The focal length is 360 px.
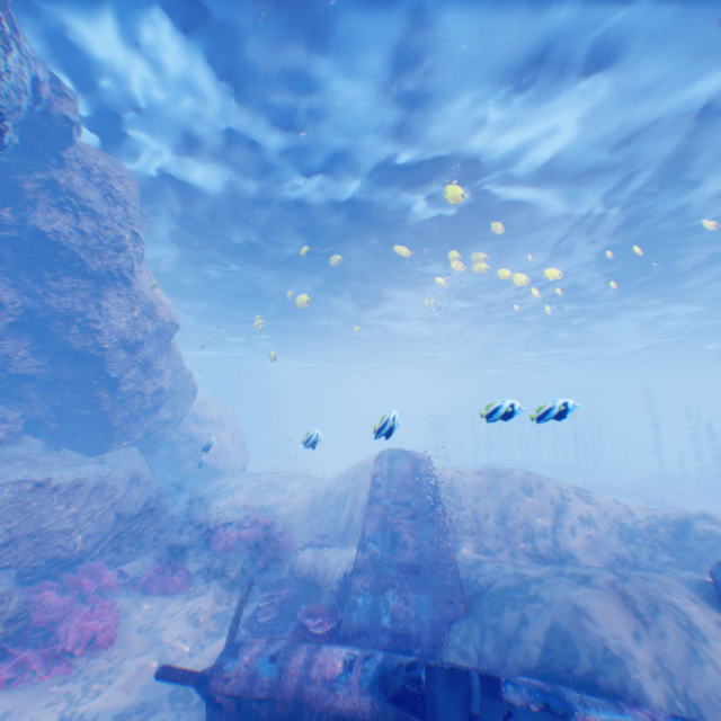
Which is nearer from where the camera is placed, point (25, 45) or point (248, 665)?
point (248, 665)

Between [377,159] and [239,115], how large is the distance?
13.3 feet

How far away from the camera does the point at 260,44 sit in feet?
25.5

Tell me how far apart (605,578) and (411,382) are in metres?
62.3

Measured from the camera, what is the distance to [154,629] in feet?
29.6

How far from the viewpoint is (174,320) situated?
14.2m

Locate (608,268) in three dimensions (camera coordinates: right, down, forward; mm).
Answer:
(12575, -4648, 18250)

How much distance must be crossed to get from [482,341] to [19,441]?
32.6 meters

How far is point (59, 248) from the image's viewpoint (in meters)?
9.94

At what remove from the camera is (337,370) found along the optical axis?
54656 mm

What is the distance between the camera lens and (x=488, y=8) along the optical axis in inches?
276

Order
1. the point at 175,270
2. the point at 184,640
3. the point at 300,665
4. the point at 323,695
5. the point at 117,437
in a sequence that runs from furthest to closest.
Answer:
the point at 175,270
the point at 117,437
the point at 184,640
the point at 300,665
the point at 323,695

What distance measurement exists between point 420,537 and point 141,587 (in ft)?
27.1

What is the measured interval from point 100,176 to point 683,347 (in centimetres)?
4618

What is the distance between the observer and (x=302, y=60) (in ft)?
26.6

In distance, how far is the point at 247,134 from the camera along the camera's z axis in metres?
10.2

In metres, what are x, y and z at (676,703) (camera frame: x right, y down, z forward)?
(4.13, 4.48, 4.71)

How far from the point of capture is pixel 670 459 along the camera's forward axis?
202ft

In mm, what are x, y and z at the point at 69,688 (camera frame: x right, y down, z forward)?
(-5661, 6384, 7008)

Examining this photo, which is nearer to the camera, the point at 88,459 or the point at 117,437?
the point at 88,459

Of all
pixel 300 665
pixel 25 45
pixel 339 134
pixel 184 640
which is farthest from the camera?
pixel 339 134

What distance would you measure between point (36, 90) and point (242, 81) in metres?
4.30

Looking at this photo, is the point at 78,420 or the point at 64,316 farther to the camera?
the point at 78,420
